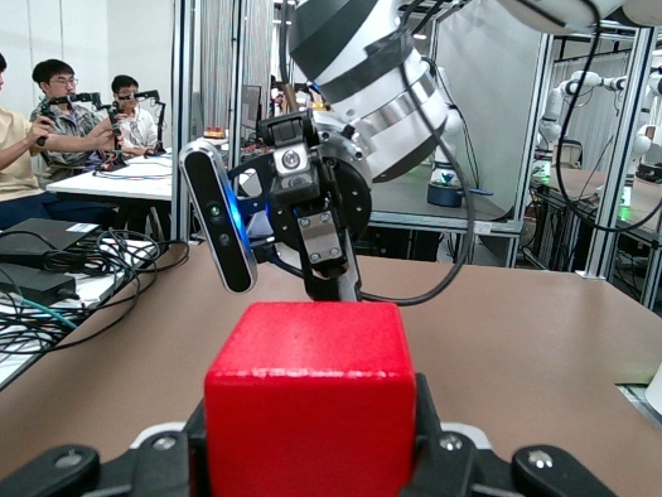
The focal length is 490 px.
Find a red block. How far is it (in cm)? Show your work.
Pixel: (312, 394)
Edge pixels: (206, 406), (415, 406)
Size in pixels = 415 - 206 = 209 px
True size ≈ 4.6 cm
Depth = focal length · true size / size in pixels = 490 · 4.6 / 209 = 10.8 cm
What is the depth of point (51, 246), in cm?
116.8
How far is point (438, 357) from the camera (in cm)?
88.6
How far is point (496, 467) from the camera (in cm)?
11.3
